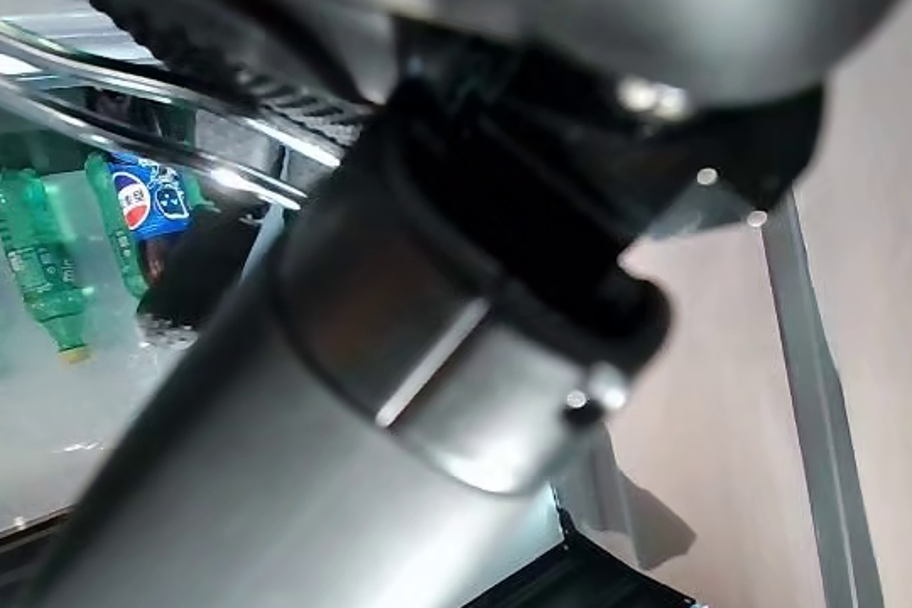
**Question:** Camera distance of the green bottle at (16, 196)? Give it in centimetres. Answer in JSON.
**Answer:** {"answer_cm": 56.2}

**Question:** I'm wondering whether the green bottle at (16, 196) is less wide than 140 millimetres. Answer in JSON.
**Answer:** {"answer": true}

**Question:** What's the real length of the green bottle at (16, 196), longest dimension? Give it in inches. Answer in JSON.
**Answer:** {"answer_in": 8.9}

